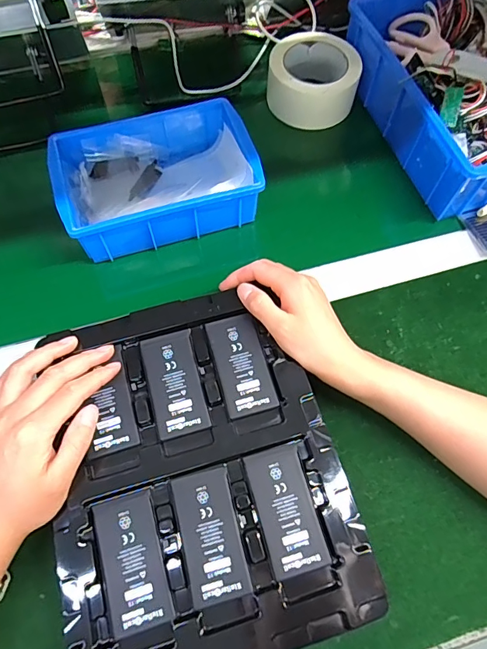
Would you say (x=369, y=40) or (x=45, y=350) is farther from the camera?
(x=369, y=40)

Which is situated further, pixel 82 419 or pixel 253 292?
pixel 253 292

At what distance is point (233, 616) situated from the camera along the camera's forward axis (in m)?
0.29

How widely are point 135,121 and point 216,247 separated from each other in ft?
0.54

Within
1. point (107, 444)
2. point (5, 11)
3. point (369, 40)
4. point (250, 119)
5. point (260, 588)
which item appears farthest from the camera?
point (250, 119)

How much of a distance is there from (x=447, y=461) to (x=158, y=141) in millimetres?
442

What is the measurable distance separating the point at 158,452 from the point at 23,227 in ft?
1.59

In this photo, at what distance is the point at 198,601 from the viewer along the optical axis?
298 millimetres

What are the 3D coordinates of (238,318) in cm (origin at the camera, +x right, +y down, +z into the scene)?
(-0.4, -0.6, 38.4)

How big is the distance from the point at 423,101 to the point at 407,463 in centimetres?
36.2

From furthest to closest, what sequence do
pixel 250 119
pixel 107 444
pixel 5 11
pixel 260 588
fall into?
pixel 250 119, pixel 5 11, pixel 107 444, pixel 260 588

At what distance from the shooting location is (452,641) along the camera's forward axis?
32.2 centimetres

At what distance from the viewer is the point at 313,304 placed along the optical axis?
358 mm

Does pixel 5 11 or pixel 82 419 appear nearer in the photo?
pixel 82 419

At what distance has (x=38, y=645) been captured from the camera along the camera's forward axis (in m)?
0.32

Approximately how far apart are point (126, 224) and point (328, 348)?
0.744ft

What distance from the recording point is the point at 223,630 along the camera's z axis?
289mm

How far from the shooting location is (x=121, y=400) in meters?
0.35

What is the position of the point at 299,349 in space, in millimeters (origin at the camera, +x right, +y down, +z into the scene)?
(46, 21, 353)

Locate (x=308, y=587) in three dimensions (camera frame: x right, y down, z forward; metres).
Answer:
(0.046, 0.186, 0.301)

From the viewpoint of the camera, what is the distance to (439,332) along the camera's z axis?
1.389ft

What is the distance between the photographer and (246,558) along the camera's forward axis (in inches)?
12.20

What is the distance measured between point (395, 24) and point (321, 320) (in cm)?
43.0
